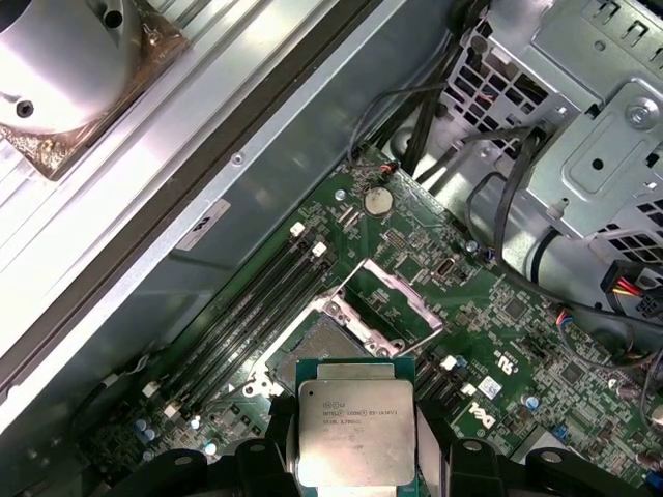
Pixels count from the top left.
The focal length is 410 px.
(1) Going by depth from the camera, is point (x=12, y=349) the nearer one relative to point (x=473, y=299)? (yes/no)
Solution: Yes.
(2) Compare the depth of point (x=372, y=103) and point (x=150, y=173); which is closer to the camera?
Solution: Point (x=372, y=103).
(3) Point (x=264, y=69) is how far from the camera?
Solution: 32.5 cm.
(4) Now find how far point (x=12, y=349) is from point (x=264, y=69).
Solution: 26.3 cm.
